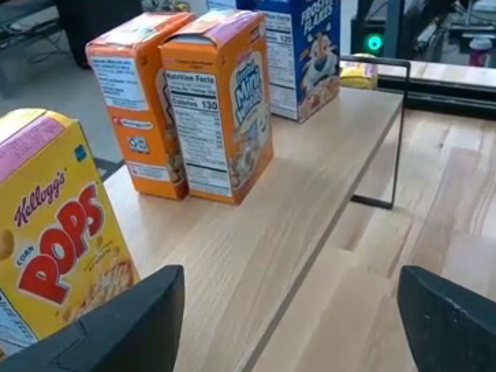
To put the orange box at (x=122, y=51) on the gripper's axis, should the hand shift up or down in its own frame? up
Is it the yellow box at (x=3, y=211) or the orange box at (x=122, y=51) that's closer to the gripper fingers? the yellow box
